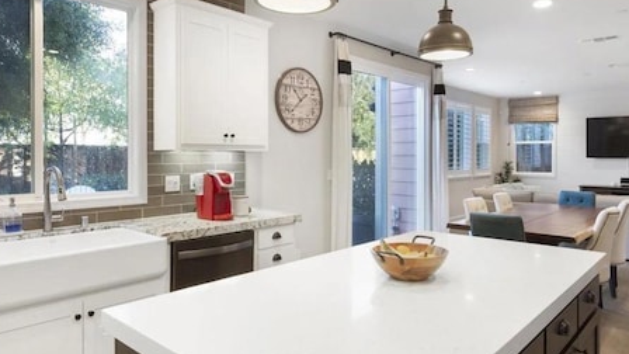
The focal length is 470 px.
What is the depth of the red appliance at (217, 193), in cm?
305.3
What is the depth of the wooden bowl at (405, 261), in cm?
156.5
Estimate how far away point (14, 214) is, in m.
2.50
